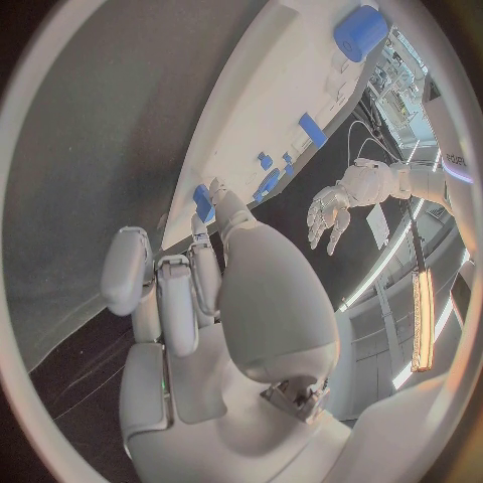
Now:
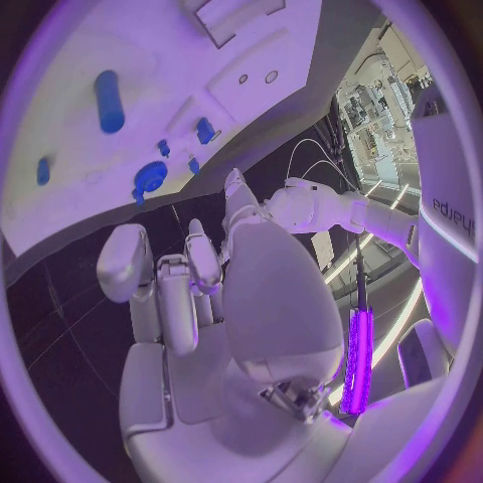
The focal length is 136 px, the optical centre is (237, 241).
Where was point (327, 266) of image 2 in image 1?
[384, 243]
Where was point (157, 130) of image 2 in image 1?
[288, 146]
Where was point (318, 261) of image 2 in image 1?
[375, 239]
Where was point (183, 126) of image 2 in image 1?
[299, 142]
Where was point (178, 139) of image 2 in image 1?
[291, 151]
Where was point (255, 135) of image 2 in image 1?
hidden
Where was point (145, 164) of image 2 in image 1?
[270, 171]
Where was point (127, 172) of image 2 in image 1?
[261, 177]
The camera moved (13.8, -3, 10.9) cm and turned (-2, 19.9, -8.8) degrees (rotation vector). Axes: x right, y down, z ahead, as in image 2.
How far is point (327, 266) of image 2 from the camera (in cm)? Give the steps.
Match in image 1: (384, 243)
Lens distortion: too large to triangulate
Depth ≈ 118.1 cm
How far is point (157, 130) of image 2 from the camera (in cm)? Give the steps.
Match in image 1: (288, 146)
Lens distortion: too large to triangulate
Depth ≈ 13.3 cm
